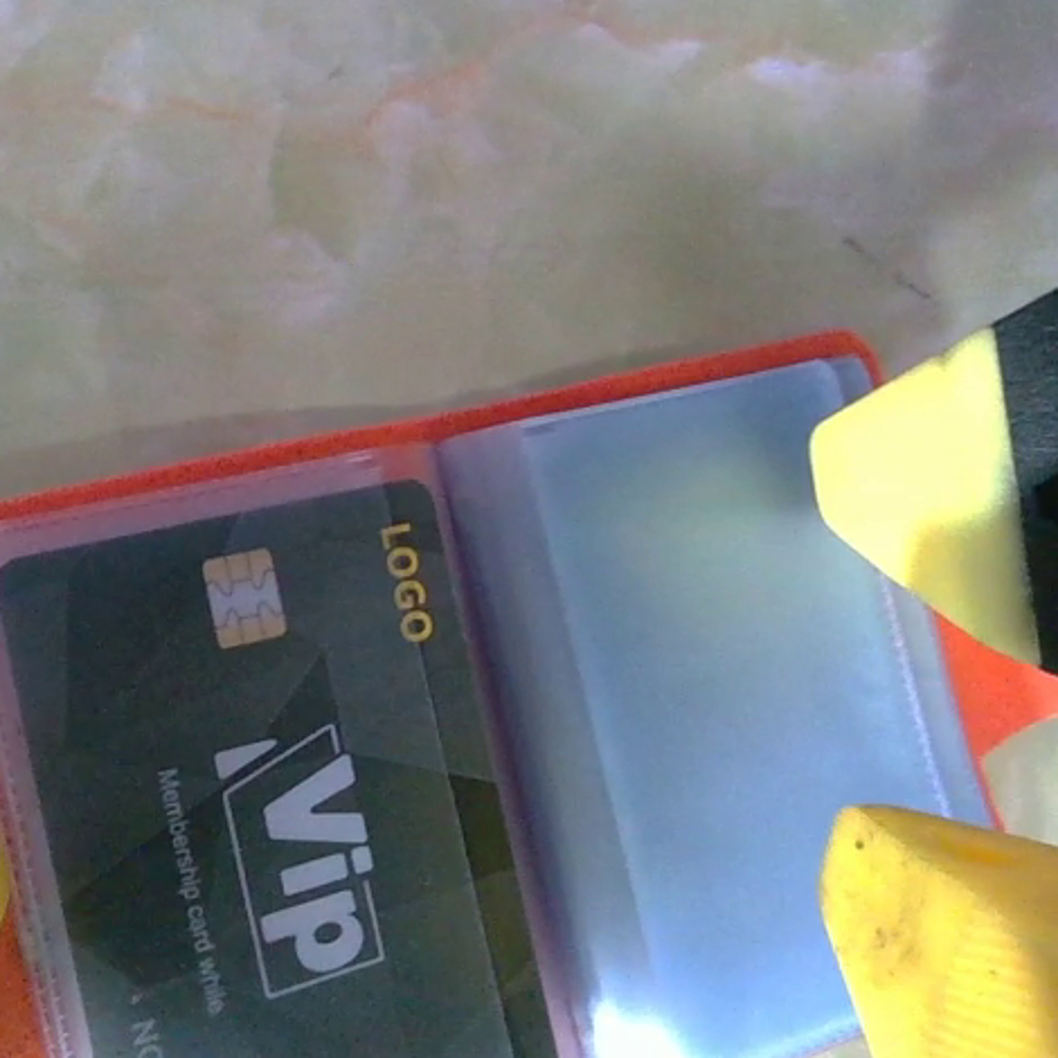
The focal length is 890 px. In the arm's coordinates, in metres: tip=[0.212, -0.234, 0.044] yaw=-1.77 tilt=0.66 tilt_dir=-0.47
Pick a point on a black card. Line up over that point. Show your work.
Black card: at (282, 867)
Going straight down, the gripper lands at: (384, 772)
Gap right in the image ≈ -0.012 m
Gap up in the image ≈ -0.012 m
Image right, in the arm's axes = (cos(yaw), sin(yaw)) = (cos(-1.77), sin(-1.77)) = (-0.198, -0.980)
Image up, in the arm's axes = (-sin(yaw), cos(yaw)) = (0.980, -0.198)
Move = gap right · image right + gap up · image up = -0.012 · (-0.198, -0.980) + (-0.012) · (0.980, -0.198) = (-0.009, 0.014) m
Target = tip + move = (0.212, -0.234) + (-0.009, 0.014) = (0.203, -0.220) m
Distance to move = √((-0.009)² + 0.014²) = 0.017 m
Lined up before the move (within 0.02 m)? 0.017 < 0.02, so yes
